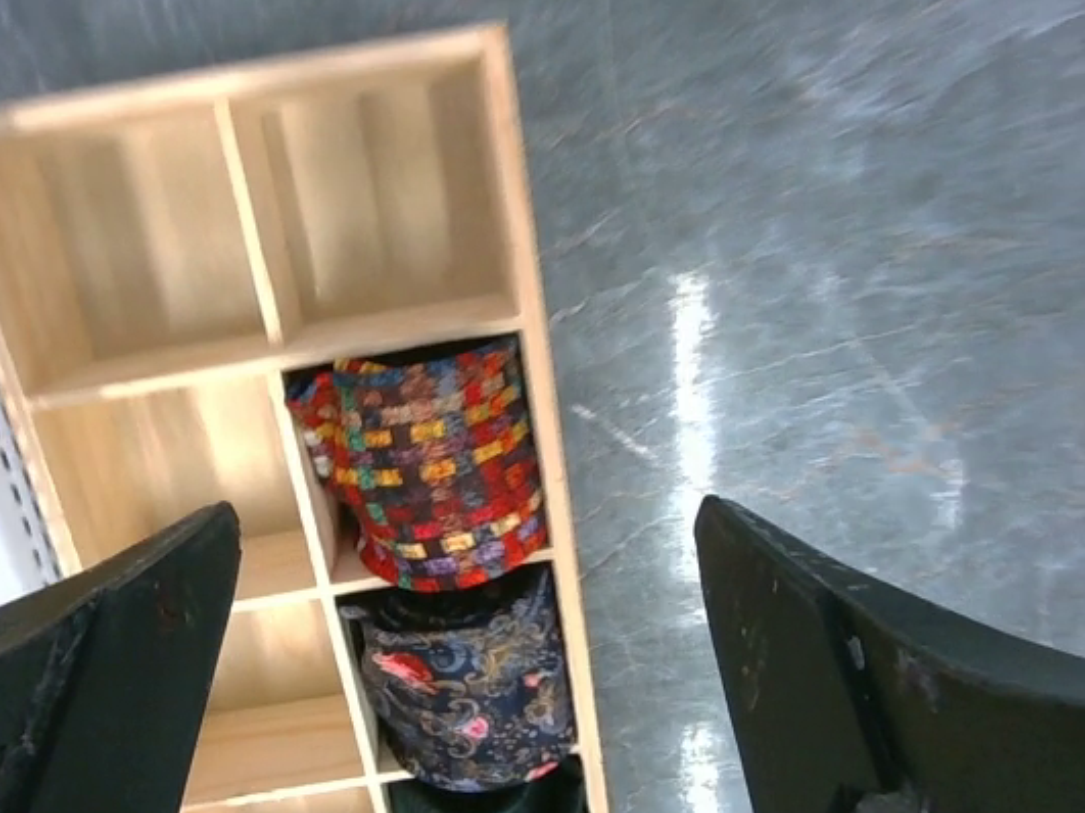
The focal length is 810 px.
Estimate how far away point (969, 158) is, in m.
0.276
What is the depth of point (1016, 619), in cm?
33.3
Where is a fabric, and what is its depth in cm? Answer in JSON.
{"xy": [460, 668], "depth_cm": 24.2}
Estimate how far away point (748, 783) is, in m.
0.124
